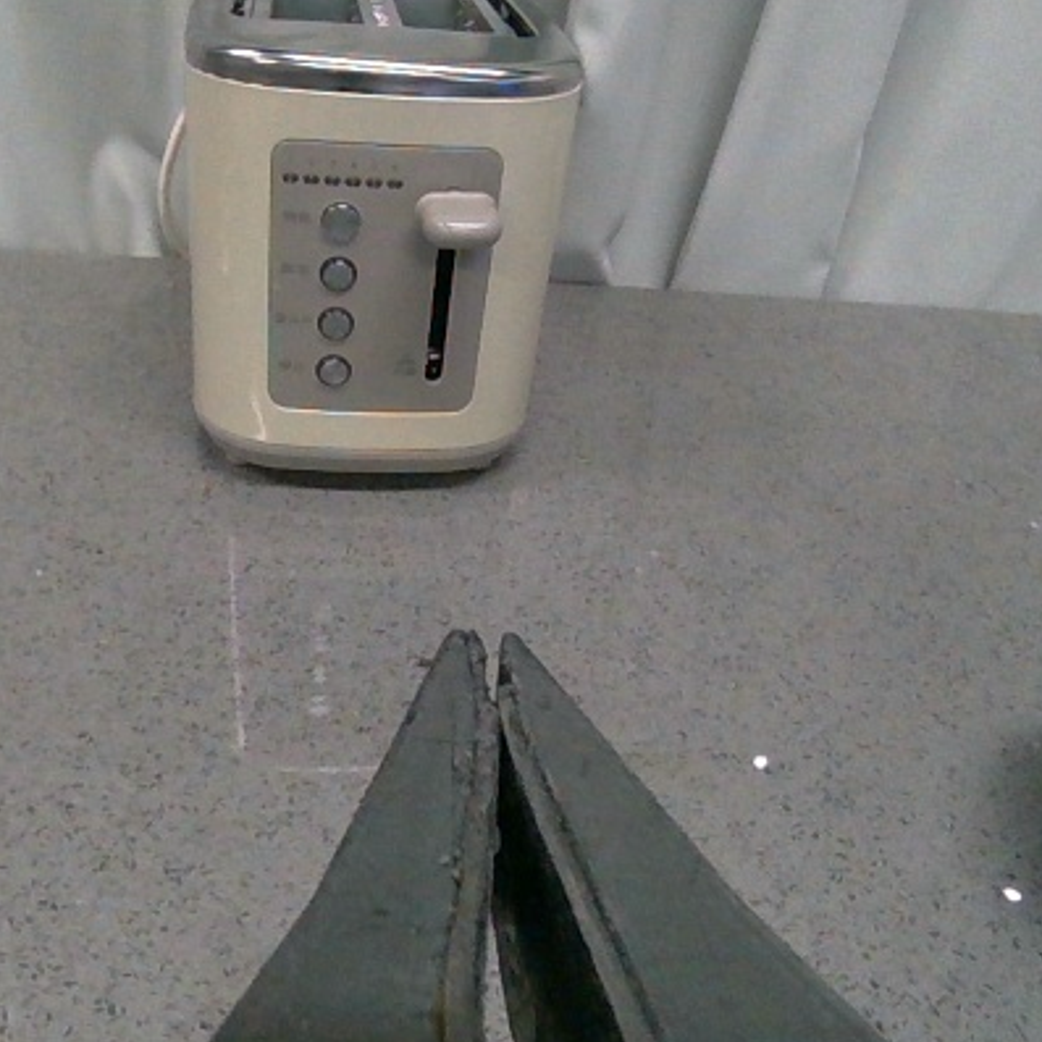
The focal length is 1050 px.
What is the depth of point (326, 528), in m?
0.452
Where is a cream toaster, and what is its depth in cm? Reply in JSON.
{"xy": [381, 111], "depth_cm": 37.8}
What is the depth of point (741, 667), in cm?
39.5
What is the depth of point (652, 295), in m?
0.705
